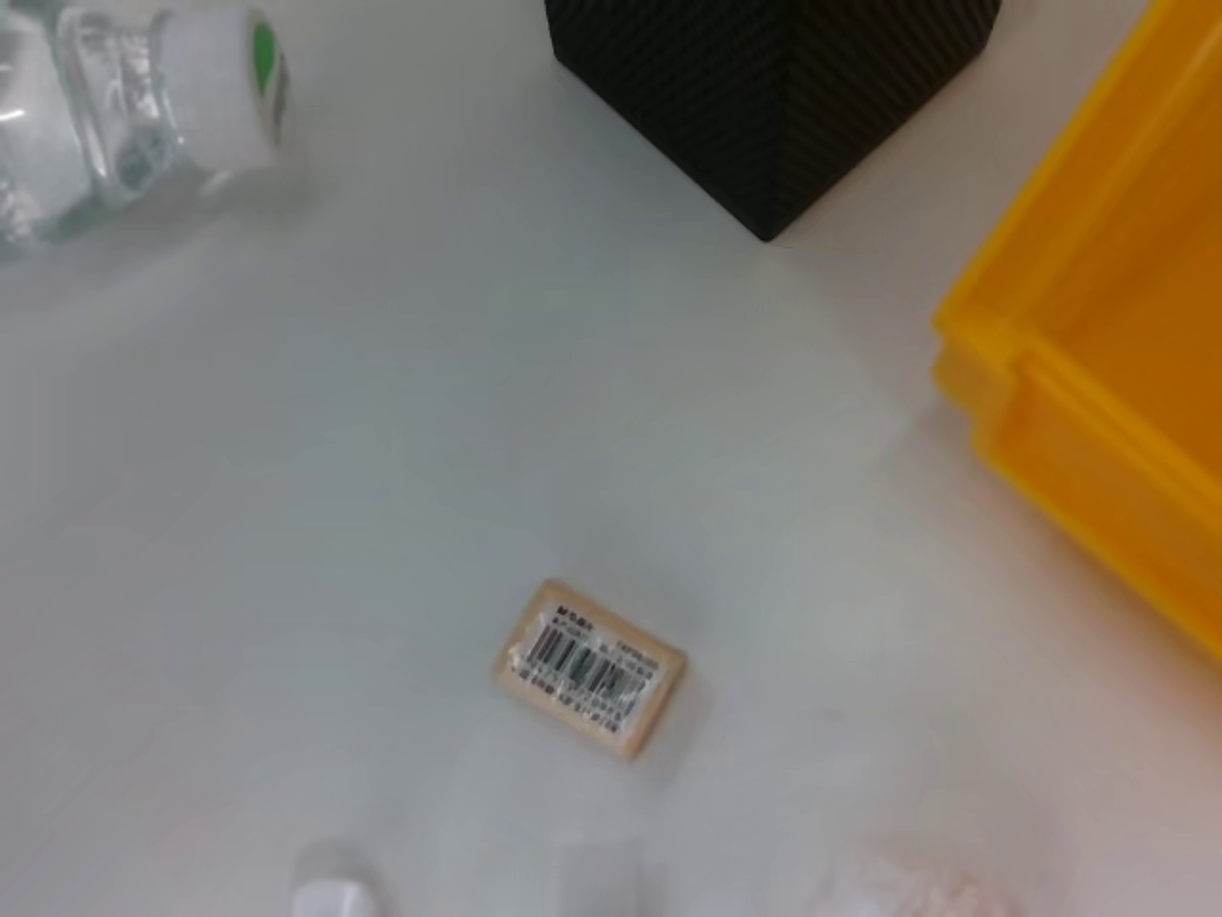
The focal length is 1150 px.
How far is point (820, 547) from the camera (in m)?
0.234
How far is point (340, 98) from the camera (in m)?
0.276
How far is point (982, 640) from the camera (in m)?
0.226
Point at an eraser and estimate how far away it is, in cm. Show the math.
Position in the image: (575, 660)
Opposite edges: (517, 627), (663, 710)
Apparent size = sqrt((663 - 517)^2 + (710 - 627)^2) = 168 px
Real size ≈ 3.2 cm
Depth = focal length * real size / apparent size = 1150 * 3.2 / 168 = 21.9 cm
